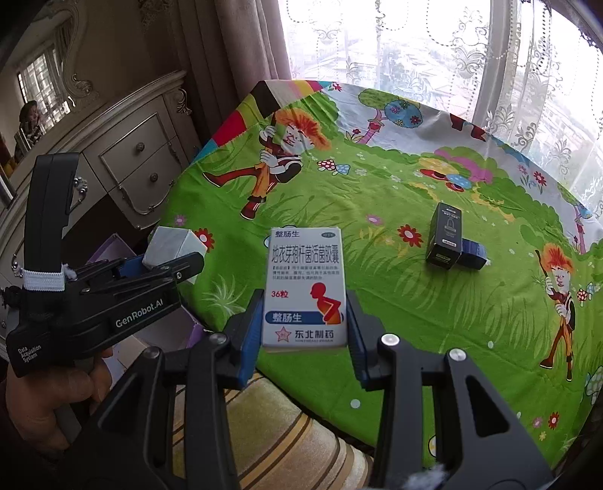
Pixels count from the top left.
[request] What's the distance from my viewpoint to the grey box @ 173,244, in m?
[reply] approximately 0.172 meters
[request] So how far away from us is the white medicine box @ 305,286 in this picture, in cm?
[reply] approximately 11.0 centimeters
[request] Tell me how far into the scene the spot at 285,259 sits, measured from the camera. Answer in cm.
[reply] approximately 11.8 centimeters
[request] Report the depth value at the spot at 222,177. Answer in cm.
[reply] approximately 35.7 centimeters
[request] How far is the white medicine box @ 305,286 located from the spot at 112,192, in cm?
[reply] approximately 65.5 centimeters
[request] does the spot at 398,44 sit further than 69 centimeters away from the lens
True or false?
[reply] false
